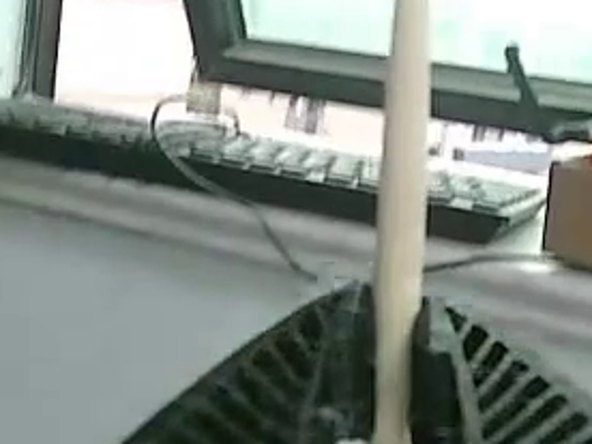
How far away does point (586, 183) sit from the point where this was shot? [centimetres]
45.7 cm
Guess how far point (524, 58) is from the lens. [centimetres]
86.6 cm
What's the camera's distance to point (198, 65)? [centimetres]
106.4 cm
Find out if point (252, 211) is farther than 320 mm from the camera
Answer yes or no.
Yes
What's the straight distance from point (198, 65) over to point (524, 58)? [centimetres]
37.1 cm
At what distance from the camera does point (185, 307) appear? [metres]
0.638 m
